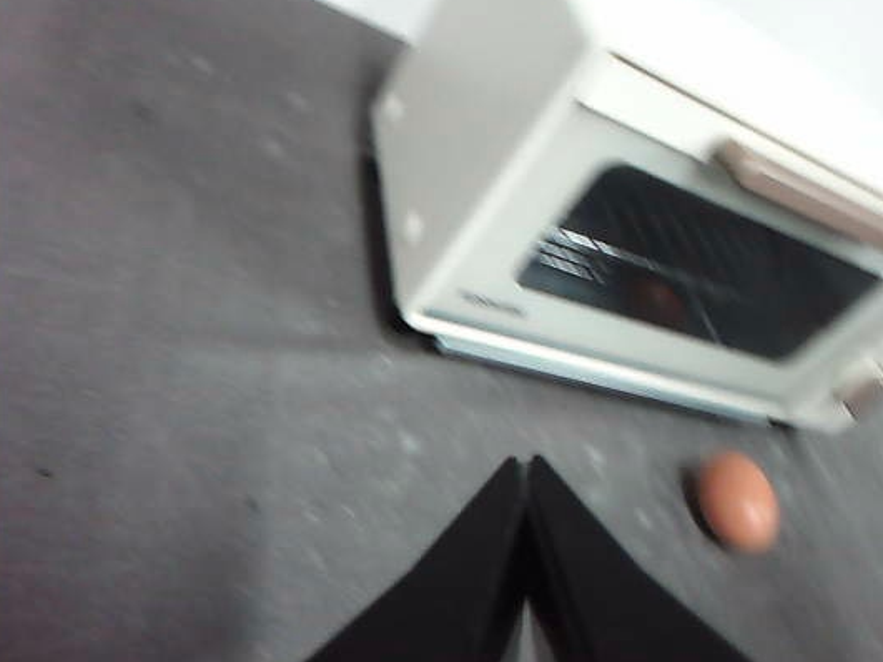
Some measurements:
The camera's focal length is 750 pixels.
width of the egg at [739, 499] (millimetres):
45
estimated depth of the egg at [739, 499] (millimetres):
441
